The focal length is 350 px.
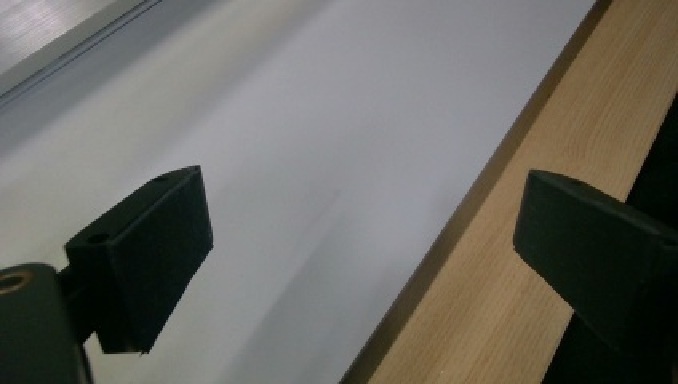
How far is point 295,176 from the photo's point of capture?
158mm

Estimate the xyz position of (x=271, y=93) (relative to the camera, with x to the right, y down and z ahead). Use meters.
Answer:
(-0.037, -0.054, 0.189)

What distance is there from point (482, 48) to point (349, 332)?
162 mm

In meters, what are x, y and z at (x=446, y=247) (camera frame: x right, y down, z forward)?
(0.047, 0.024, 0.150)

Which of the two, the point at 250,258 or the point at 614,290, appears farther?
the point at 250,258

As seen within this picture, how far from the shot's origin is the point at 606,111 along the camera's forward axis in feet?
0.581

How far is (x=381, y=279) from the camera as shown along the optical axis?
0.130 metres

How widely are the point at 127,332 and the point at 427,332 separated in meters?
0.104

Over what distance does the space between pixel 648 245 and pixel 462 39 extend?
0.543 ft

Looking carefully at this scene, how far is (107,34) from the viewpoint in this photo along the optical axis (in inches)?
9.12

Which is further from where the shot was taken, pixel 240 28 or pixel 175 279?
pixel 240 28

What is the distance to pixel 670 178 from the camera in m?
0.156

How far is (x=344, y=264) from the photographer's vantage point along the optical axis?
13.4 centimetres

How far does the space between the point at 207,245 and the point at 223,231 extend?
0.052 m

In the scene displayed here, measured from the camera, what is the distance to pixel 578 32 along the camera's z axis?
19.2cm

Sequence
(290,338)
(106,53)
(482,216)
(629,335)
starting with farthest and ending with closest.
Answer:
1. (106,53)
2. (482,216)
3. (290,338)
4. (629,335)

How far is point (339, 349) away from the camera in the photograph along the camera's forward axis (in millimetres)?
119
